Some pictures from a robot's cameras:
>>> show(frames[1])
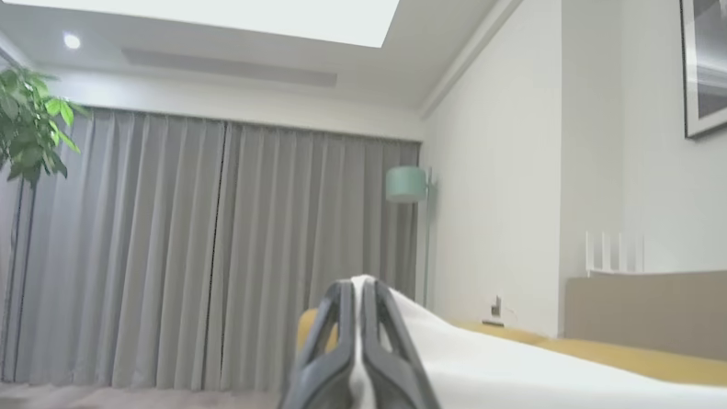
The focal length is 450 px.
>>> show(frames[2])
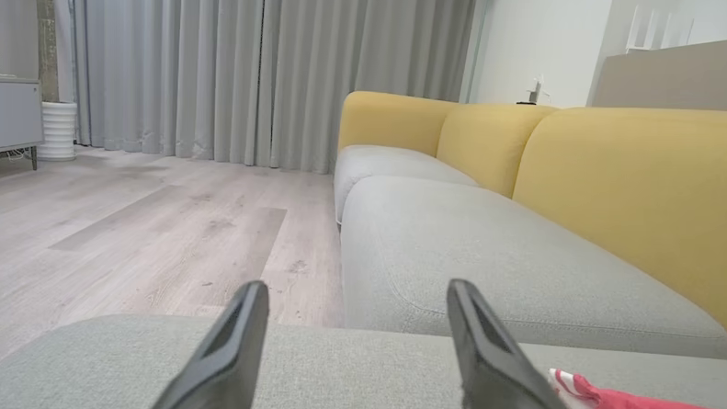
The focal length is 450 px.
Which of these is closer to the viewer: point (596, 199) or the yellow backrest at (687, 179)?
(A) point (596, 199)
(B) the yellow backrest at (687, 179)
B
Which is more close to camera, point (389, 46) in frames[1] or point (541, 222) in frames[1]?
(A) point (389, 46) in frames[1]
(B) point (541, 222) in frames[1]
B
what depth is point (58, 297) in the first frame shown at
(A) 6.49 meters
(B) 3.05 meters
B
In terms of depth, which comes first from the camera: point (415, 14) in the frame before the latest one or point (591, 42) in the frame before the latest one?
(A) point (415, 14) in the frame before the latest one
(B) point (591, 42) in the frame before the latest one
B
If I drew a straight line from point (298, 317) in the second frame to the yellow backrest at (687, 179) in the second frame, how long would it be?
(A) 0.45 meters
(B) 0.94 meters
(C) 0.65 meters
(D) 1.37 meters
B
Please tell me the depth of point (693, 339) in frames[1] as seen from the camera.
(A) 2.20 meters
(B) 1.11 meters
B
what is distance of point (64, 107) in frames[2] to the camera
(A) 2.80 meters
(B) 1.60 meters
A
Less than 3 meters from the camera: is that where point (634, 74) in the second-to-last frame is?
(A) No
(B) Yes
B
